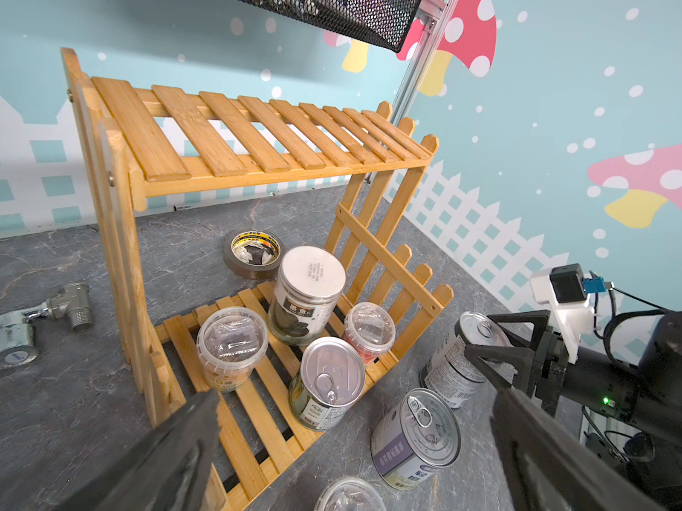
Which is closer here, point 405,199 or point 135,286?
point 135,286

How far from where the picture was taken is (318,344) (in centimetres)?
33.6

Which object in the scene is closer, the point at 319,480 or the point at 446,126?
the point at 319,480

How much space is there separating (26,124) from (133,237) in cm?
37.8

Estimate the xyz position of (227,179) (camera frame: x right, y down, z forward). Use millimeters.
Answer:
(-63, -40, 161)

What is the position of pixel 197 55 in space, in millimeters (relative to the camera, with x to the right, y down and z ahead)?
(-214, -281, 429)

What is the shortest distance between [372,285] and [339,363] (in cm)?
25.2

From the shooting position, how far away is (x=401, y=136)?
0.323 m

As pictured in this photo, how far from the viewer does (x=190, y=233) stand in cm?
49.7

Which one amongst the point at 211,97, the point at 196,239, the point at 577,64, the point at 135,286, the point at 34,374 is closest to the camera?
the point at 135,286

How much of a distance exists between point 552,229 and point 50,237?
2.963 feet

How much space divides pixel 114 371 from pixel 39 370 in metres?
0.061

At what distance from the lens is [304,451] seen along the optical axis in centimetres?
31.4

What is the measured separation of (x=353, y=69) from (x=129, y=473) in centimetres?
72.1

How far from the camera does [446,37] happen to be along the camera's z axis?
68.1 centimetres

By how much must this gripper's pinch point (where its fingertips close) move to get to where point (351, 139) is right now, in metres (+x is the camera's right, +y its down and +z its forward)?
(0.006, -0.148, 0.163)

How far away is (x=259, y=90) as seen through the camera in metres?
0.526

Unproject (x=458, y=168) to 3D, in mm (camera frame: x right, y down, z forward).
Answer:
(314, -217, 741)

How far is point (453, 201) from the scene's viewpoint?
0.775 meters

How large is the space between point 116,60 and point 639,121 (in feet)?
2.764

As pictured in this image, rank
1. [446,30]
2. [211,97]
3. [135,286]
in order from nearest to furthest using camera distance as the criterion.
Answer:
[135,286], [211,97], [446,30]

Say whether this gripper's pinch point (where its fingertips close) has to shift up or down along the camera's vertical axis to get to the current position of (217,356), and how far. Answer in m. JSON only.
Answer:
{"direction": "down", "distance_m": 0.045}

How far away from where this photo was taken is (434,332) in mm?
530

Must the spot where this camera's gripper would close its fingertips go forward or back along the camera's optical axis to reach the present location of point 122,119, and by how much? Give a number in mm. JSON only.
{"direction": "forward", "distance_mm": 59}

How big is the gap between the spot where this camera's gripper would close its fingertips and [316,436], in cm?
27.2

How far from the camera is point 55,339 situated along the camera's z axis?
0.327m

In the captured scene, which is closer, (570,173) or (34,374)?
(34,374)
